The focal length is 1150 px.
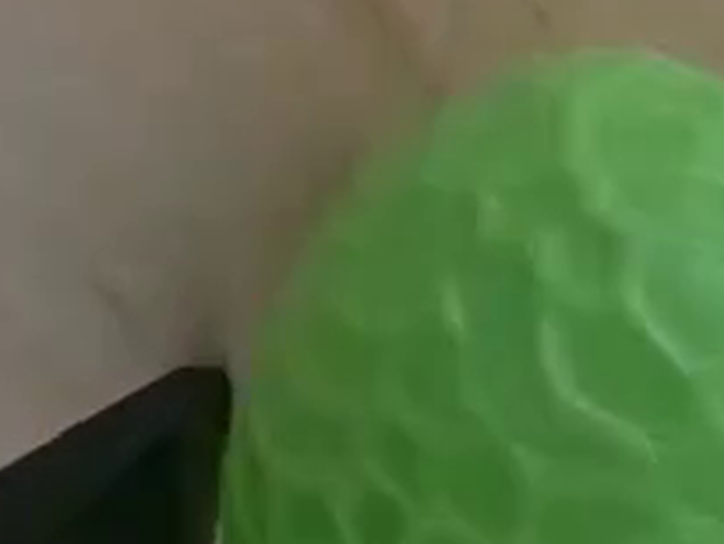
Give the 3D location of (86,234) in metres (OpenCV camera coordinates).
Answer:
(-0.024, -0.003, 0.105)

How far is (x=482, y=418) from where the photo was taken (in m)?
0.079

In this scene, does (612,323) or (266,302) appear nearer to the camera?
(612,323)

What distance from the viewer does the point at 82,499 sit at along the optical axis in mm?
77

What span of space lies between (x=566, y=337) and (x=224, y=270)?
0.039 m

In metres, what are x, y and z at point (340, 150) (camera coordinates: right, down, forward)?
(-0.002, -0.011, 0.101)

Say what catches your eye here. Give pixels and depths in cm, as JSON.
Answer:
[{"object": "bumpy green toy fruit", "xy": [570, 460], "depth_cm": 7.8}]

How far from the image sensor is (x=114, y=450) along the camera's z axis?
0.085 meters

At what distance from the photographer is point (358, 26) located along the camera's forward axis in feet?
0.317

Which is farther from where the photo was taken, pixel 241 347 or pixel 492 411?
pixel 241 347

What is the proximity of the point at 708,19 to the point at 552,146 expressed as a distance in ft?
0.087

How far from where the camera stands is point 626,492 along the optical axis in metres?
0.077

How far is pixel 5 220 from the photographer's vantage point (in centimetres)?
10.5

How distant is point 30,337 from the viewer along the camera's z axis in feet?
0.361

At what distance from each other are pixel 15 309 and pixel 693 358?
6.2 centimetres

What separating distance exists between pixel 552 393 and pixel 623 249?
0.036 feet

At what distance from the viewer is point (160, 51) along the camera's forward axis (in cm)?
9.8
